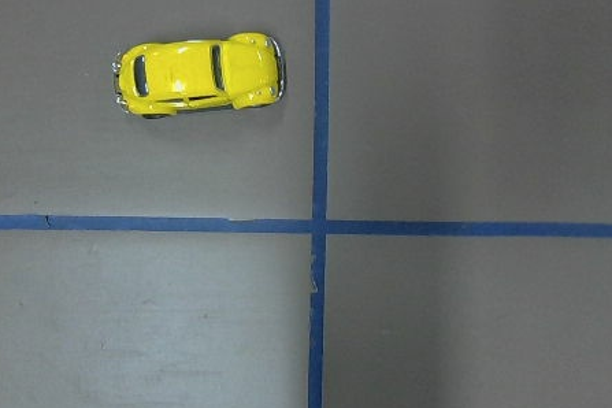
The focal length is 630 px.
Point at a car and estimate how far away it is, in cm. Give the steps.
Position in the image: (199, 75)
Endpoints: (116, 84), (284, 66)
Span in pixels = sqrt((284 - 116)**2 + (84 - 66)**2) = 169 px
Real span ~ 11.1 cm
Depth = focal length * real span / span in pixels = 630 * 11.1 / 169 = 41.4 cm
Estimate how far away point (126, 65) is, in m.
0.413
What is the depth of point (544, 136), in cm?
43.7
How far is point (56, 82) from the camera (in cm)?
43.2
